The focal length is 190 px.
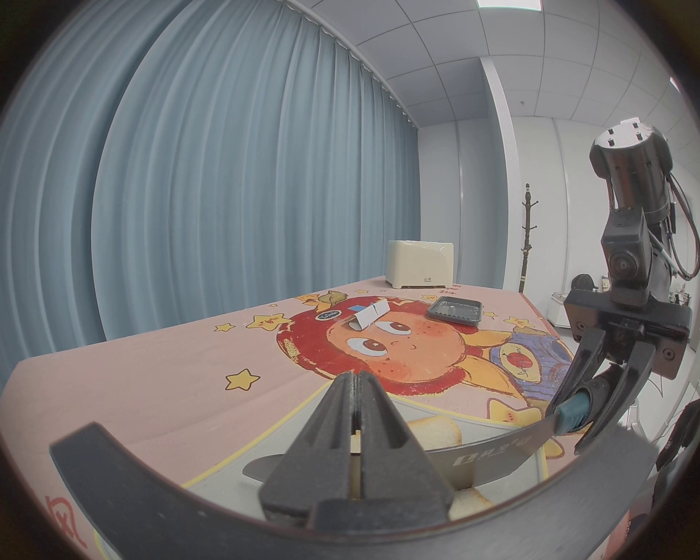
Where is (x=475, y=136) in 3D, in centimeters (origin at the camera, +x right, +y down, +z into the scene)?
(183.0, -208.1, 205.1)

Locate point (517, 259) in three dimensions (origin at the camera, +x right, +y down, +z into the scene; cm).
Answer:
(138.7, -15.1, 125.5)

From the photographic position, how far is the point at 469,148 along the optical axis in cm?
215.4

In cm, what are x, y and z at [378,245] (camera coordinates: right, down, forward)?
(25.6, -30.5, 173.3)

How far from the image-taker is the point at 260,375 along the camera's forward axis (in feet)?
0.586

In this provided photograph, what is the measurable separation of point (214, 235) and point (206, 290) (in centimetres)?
23.6

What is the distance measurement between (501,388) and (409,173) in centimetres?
273.3

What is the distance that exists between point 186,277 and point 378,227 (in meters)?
1.506

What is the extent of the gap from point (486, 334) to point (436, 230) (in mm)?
2738

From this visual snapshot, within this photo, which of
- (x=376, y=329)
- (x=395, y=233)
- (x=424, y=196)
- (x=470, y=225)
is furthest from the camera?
(x=424, y=196)

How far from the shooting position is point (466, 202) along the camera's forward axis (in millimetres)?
2328

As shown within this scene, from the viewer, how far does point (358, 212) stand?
1.428 meters

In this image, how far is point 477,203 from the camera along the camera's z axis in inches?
88.12

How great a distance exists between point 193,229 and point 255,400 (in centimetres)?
76.9

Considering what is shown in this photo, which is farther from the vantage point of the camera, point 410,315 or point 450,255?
point 450,255

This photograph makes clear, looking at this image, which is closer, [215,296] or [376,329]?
[376,329]

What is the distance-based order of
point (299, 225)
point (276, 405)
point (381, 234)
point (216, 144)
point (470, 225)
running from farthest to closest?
point (470, 225) > point (381, 234) > point (299, 225) > point (216, 144) > point (276, 405)

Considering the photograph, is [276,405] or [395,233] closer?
[276,405]

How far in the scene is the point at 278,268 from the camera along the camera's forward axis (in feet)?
3.123

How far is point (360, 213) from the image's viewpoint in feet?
4.727

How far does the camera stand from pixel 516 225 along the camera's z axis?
3.950ft

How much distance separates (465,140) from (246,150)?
9.894 ft

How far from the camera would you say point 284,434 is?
0.111 meters
